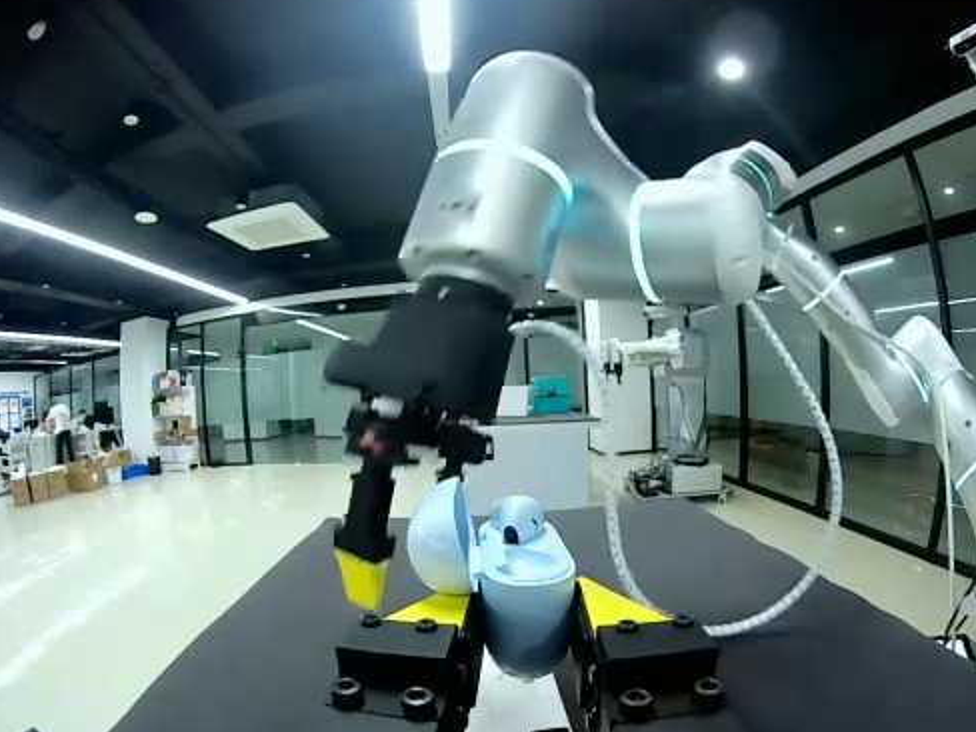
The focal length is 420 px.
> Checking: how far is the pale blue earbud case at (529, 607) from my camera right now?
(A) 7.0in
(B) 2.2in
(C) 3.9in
C
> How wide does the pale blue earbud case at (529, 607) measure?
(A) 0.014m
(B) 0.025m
B
